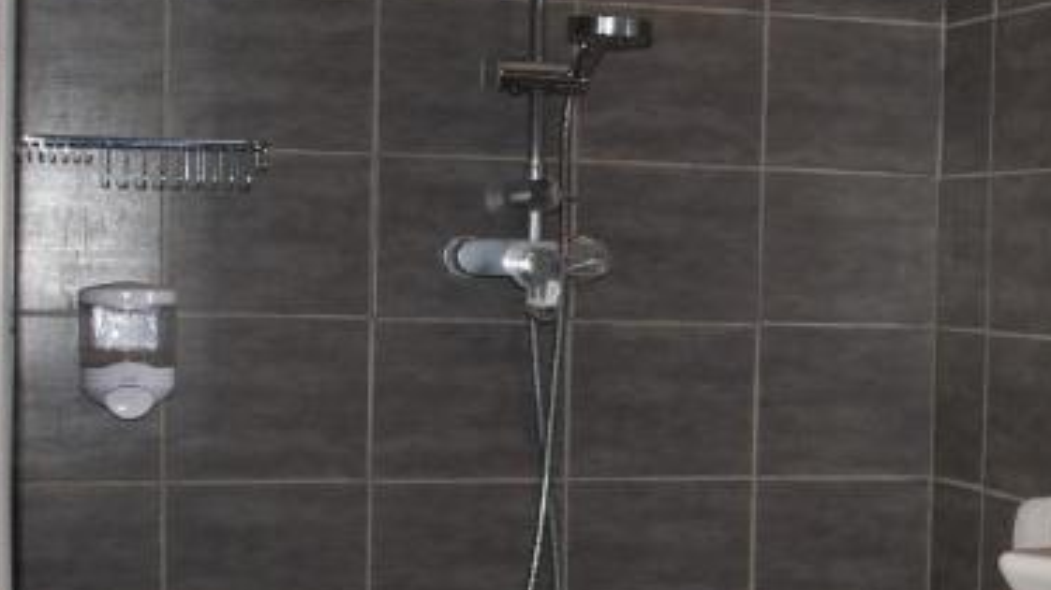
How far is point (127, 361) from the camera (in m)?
2.96
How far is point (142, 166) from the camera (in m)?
3.06
